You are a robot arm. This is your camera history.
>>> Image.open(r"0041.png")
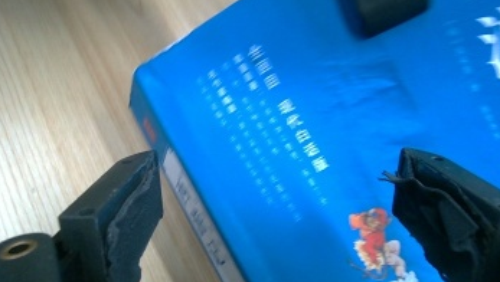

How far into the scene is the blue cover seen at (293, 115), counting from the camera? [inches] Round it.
~5 inches
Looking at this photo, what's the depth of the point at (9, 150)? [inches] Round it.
~5 inches
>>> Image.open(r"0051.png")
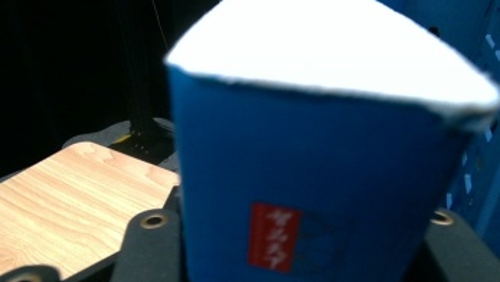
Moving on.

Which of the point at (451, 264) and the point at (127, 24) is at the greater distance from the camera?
The point at (127, 24)
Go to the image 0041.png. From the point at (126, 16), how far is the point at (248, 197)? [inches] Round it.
~5 inches
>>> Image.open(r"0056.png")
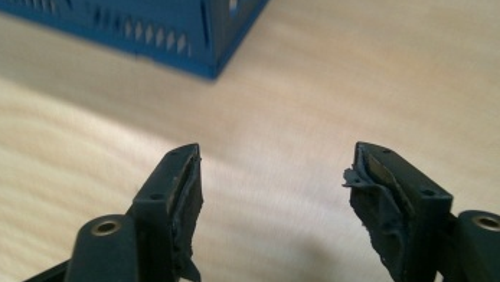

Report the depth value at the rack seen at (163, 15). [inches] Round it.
~6 inches
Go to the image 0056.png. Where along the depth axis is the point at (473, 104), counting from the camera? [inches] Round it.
~6 inches
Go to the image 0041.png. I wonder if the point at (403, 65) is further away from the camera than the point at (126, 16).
No
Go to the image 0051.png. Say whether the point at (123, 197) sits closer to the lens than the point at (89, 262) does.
No
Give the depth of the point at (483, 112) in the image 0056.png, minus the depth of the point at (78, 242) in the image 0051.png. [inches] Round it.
-6 inches
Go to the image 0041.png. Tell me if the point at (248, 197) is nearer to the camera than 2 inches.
No
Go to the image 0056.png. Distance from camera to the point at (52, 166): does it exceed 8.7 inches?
No
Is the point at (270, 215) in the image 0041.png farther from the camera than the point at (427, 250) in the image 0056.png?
Yes
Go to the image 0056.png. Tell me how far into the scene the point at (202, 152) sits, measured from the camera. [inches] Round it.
~6 inches
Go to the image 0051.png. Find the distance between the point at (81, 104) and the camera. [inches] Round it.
~53 inches
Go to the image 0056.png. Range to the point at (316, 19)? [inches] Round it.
~8 inches
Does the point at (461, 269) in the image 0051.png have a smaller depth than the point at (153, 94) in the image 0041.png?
Yes
